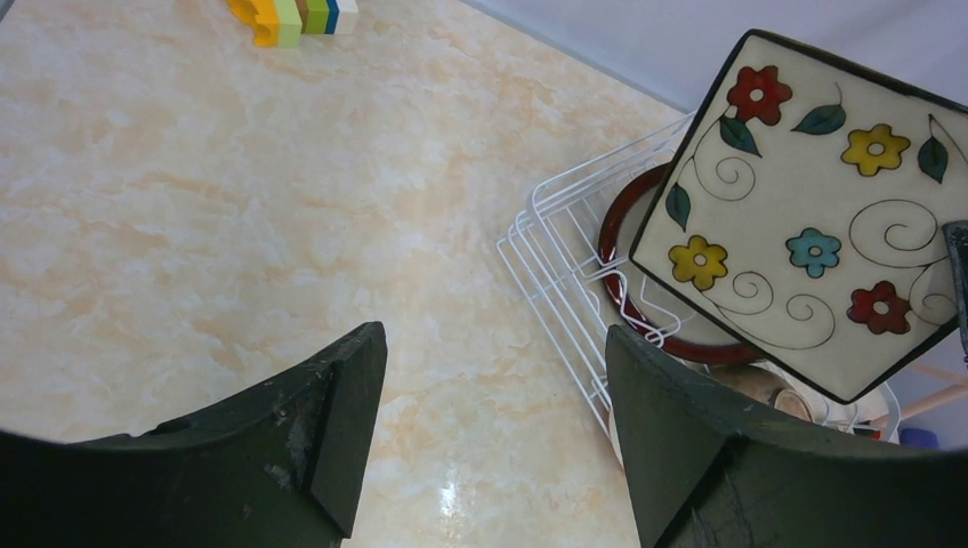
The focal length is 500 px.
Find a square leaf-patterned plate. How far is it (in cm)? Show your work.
Position in the image: (815, 188)
Edge pixels: (762, 350), (893, 80)
Span in pixels = √((893 - 762)² + (350 - 80)²) = 300 px
Actual span ≈ 21.4 cm
Depth = focal length × actual span / span in pixels = 500 × 21.4 / 300 = 35.7 cm
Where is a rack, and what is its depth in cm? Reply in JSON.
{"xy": [546, 246], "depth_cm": 52.9}
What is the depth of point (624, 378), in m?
0.127
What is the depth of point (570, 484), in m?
0.459
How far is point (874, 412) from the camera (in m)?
0.696
